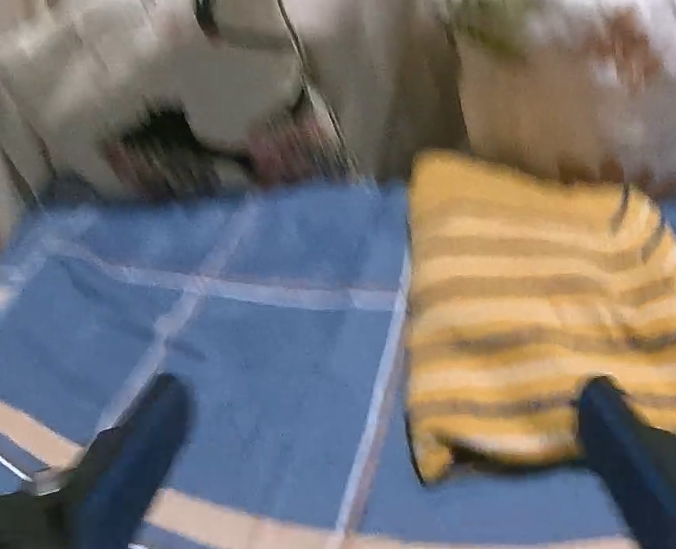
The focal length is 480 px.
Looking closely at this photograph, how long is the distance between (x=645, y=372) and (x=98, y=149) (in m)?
0.544

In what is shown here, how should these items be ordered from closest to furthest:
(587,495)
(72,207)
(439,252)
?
(587,495)
(439,252)
(72,207)

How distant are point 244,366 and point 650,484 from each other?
30.3 cm

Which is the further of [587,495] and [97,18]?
[97,18]

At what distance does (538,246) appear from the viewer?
317 mm

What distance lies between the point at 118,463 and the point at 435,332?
23.5 cm

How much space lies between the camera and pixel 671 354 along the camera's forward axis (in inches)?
9.43

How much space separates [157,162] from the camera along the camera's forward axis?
0.485 metres

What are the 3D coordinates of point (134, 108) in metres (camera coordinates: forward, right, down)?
(0.424, -0.203, -0.158)

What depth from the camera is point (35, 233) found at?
503 millimetres

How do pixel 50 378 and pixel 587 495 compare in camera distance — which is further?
pixel 50 378

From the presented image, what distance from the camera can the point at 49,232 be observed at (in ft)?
1.645

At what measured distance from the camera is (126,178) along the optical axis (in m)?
0.509

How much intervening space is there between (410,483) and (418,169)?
28.8 cm

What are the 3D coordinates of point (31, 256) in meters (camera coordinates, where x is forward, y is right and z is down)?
(0.470, -0.351, -0.013)

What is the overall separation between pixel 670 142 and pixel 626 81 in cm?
8.5

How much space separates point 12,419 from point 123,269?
18.5cm

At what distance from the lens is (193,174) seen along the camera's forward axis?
0.502 meters

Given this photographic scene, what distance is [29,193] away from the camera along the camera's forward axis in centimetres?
57.5

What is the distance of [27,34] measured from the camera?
1.305 feet

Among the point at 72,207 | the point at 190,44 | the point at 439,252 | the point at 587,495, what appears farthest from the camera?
the point at 72,207

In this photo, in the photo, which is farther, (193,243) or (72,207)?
(72,207)

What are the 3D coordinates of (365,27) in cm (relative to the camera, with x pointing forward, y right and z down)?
(43.3, 2.3, -24.3)
